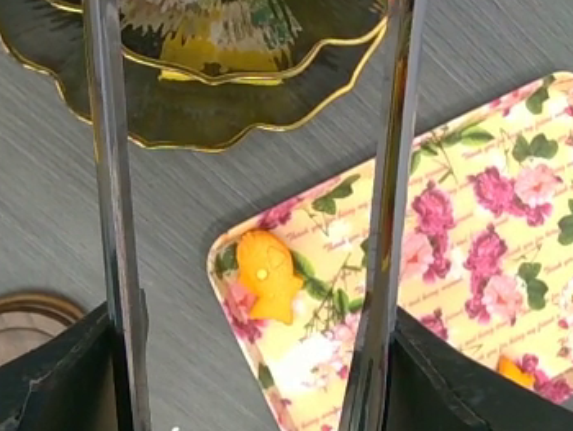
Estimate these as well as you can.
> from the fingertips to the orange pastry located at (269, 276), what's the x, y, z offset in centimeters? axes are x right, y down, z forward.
(0.5, 0.8, 24.8)
